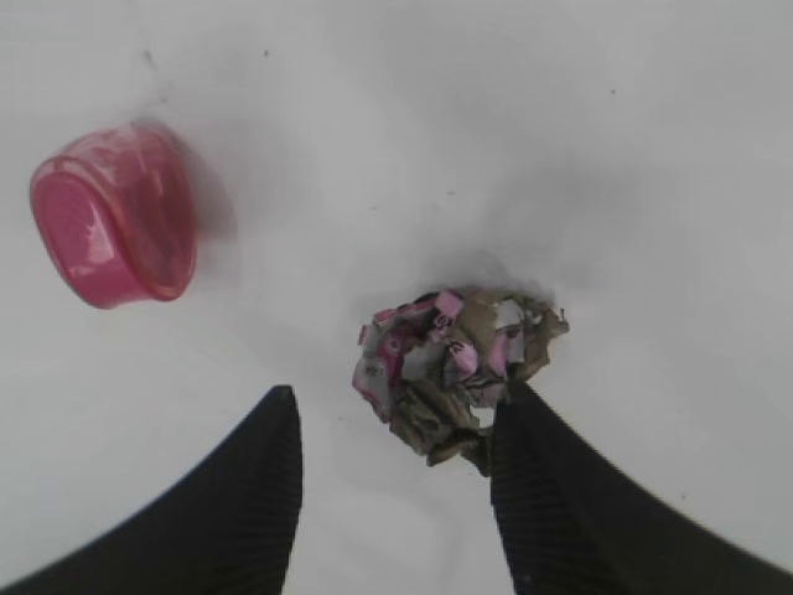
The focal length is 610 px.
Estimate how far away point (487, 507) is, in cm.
18.3
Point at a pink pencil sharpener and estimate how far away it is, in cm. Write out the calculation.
Pixel: (115, 228)
Endpoints: (104, 130), (125, 302)
Apparent size = sqrt((125 - 104)^2 + (302 - 130)^2) = 173 px
Physical size ≈ 3.8 cm
Distance from the camera = focal length * physical size / apparent size = 610 * 3.8 / 173 = 13.4 cm
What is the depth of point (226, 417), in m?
0.180
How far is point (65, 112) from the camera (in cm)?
15.3
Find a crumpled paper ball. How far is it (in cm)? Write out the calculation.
Pixel: (452, 360)
Endpoints: (403, 441), (487, 288)
Apparent size = sqrt((487 - 403)^2 + (441 - 288)^2) = 175 px
Physical size ≈ 4.3 cm
Distance from the camera = focal length * physical size / apparent size = 610 * 4.3 / 175 = 15.0 cm
